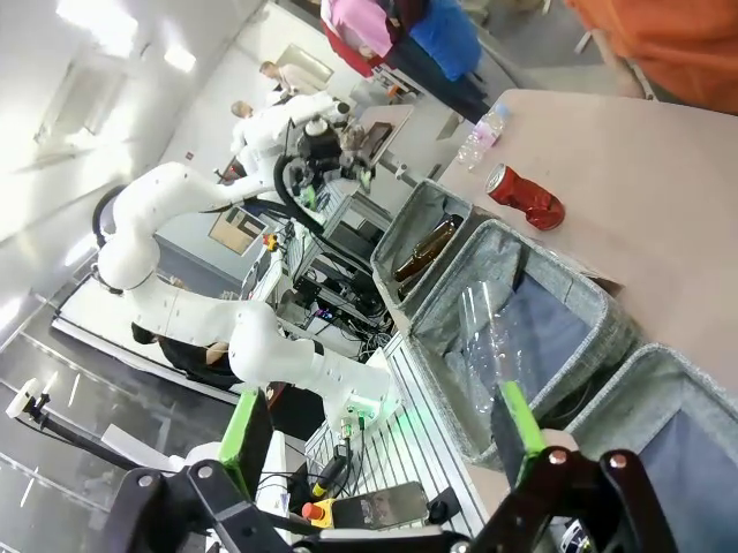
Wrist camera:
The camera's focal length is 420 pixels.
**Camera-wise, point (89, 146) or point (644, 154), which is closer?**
point (644, 154)

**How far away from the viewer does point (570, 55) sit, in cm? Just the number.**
241

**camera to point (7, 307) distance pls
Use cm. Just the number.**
244

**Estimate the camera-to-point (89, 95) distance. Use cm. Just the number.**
225

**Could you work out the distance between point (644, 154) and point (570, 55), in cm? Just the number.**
260

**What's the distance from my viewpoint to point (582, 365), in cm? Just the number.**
35

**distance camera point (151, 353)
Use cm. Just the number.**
329

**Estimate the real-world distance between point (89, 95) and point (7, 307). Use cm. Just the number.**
178

